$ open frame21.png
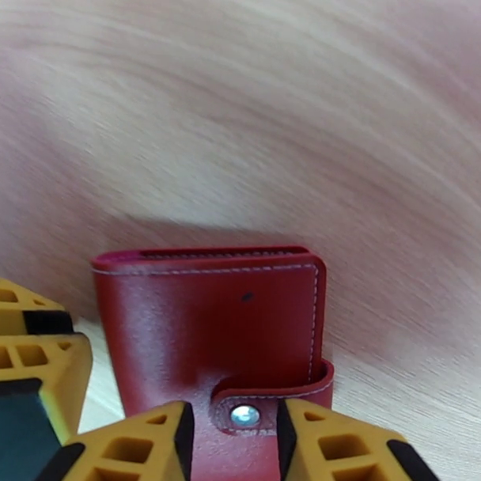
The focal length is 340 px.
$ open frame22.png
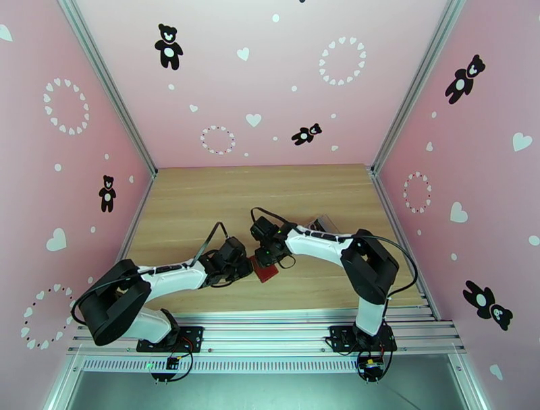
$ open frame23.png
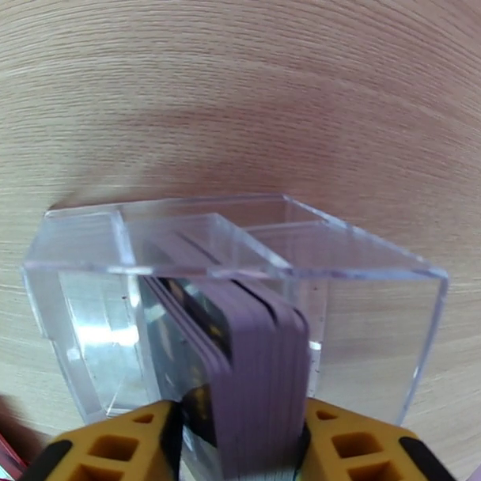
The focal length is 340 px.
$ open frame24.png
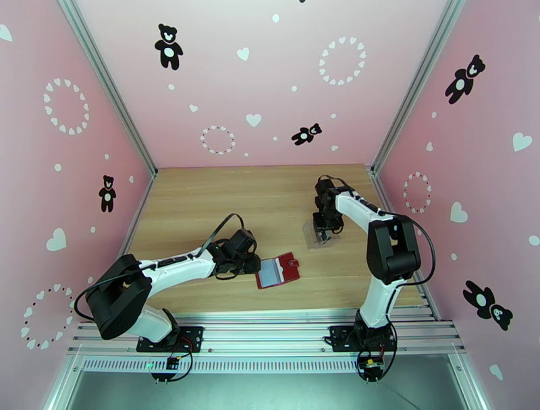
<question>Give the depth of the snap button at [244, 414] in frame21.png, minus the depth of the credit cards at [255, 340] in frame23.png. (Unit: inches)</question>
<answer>1.6 inches</answer>
